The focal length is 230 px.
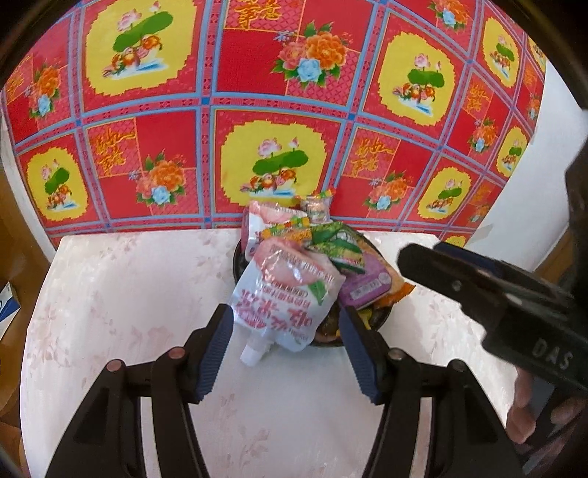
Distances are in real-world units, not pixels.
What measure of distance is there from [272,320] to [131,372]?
0.113m

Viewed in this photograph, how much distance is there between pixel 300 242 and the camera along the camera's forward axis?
0.647 feet

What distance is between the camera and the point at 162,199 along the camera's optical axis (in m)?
0.235

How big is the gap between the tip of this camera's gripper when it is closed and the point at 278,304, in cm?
3.3

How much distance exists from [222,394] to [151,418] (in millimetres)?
66

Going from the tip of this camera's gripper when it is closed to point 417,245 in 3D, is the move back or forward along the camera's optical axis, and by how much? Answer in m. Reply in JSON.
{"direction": "back", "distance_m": 0.030}

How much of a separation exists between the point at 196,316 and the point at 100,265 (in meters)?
0.140

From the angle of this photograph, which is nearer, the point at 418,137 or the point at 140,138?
the point at 140,138

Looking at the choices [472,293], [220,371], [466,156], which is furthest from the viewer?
[466,156]

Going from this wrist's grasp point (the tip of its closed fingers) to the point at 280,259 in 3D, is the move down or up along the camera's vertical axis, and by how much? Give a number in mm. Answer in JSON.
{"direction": "up", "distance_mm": 28}

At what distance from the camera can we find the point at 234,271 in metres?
0.208

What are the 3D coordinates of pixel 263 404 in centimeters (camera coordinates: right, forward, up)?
(-1.7, 14.7, -12.1)

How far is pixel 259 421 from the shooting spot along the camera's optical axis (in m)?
0.136

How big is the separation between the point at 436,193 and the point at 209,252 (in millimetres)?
347

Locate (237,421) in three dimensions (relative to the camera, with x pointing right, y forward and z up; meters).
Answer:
(-0.036, 0.133, -0.131)

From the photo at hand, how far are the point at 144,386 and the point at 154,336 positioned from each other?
12.7cm

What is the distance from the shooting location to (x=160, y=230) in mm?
265

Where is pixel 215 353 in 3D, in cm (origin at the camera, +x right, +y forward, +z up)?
(-3.0, 8.7, -4.4)

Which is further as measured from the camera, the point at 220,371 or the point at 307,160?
the point at 307,160

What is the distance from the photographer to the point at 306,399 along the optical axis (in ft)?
0.507

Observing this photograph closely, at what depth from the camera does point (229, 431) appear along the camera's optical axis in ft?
0.413

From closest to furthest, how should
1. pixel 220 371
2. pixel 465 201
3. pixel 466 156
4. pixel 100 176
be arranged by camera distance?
pixel 220 371
pixel 100 176
pixel 466 156
pixel 465 201

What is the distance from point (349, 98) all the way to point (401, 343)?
0.259 metres

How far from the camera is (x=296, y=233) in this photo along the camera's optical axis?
20.3cm

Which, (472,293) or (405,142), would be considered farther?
(405,142)

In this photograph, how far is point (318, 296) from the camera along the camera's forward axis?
0.163 metres

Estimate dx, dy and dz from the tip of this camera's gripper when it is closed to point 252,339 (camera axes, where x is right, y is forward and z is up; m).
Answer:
(-0.025, 0.036, -0.035)
